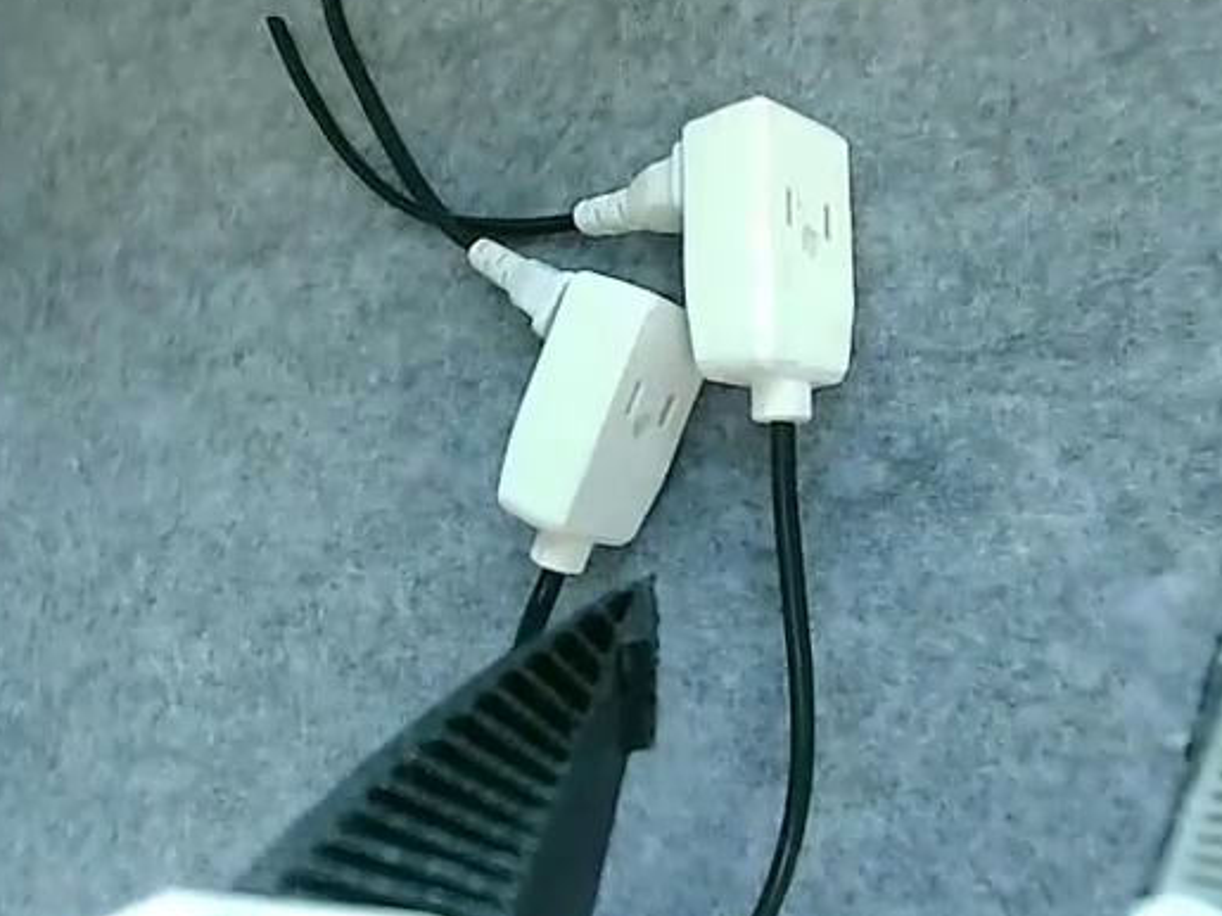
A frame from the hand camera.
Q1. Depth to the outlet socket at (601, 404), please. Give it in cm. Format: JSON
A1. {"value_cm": 18.6}

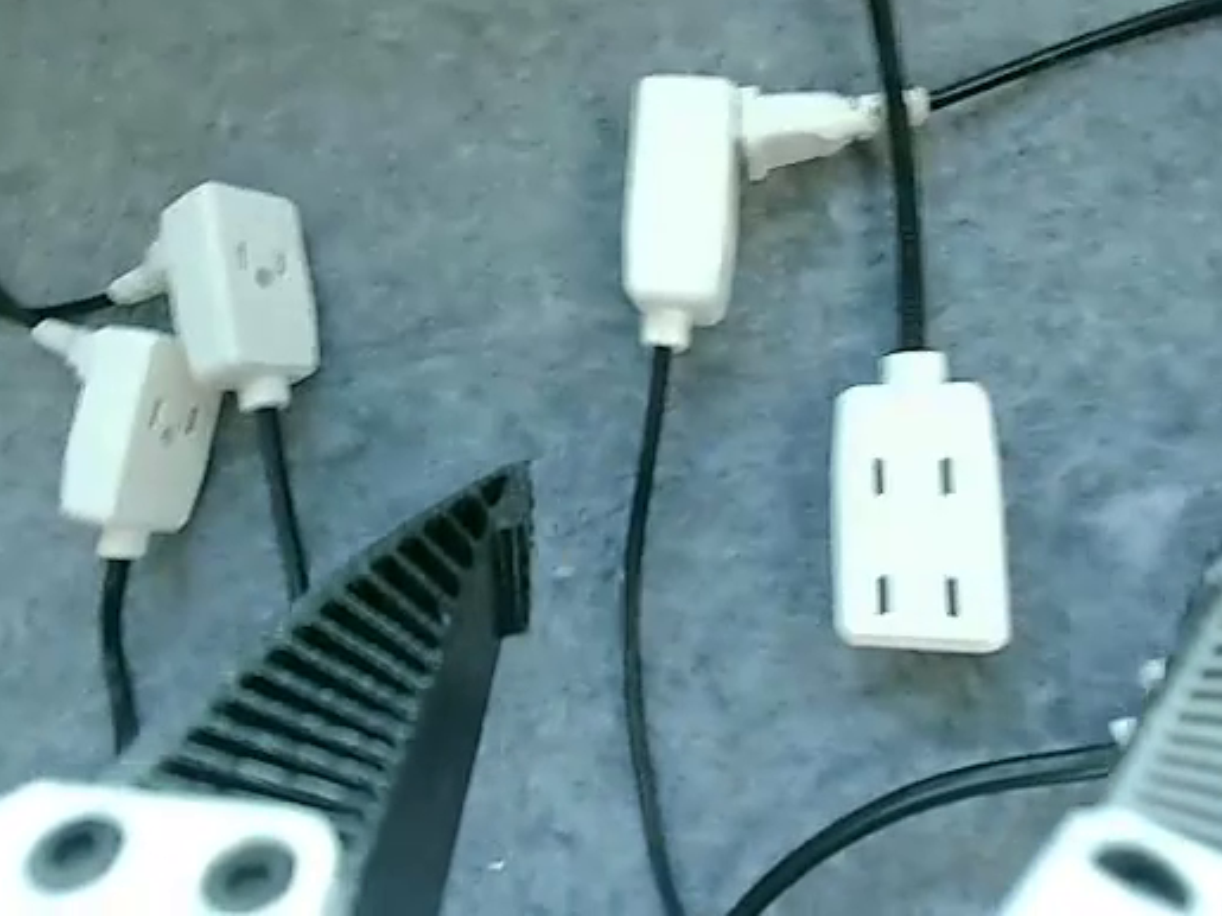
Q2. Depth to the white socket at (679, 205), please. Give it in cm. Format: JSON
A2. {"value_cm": 24.4}

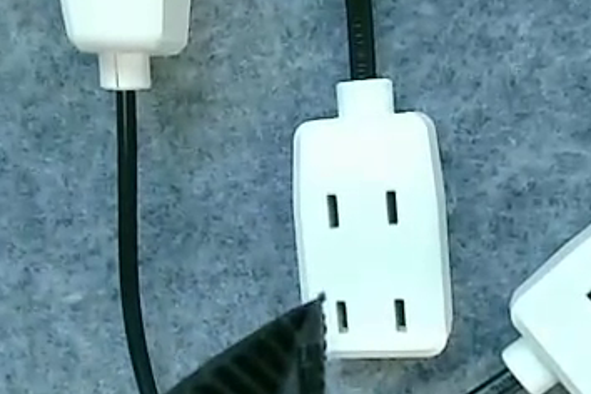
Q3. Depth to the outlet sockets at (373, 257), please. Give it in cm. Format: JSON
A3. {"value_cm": 16.3}

